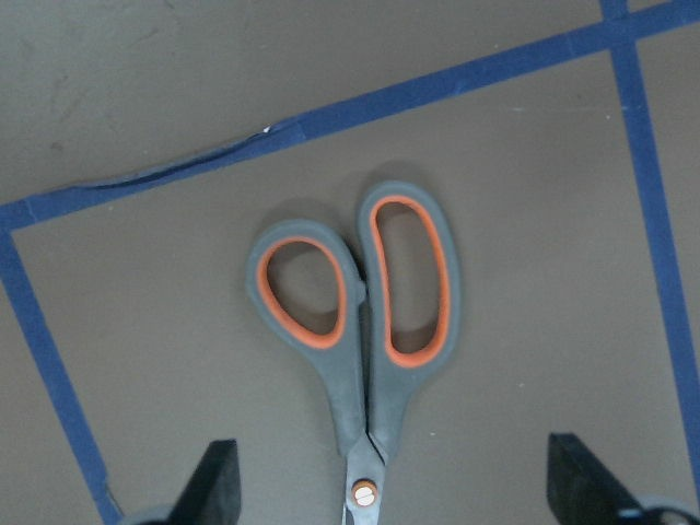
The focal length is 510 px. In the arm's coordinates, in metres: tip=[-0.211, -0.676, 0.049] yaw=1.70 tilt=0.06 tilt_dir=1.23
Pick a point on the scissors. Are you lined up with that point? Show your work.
Scissors: pixel (368, 423)
Spot straight below the gripper: (379, 407)
Gap right in the image: about -0.004 m
Gap up in the image: about -0.008 m
Image right, in the arm's axes = (cos(yaw), sin(yaw)) = (cos(1.70), sin(1.70)) = (-0.129, 0.992)
Image up, in the arm's axes = (-sin(yaw), cos(yaw)) = (-0.992, -0.129)
Move = gap right * image right + gap up * image up = -0.004 * (-0.129, 0.992) + (-0.008) * (-0.992, -0.129) = (0.008, -0.003) m
New position = tip + move = (-0.211, -0.676) + (0.008, -0.003) = (-0.203, -0.679) m
Distance to move = sqrt(0.008^2 + (-0.003)^2) = 0.009 m
Lined up (within 0.02 m)? 0.009 < 0.02, so yes
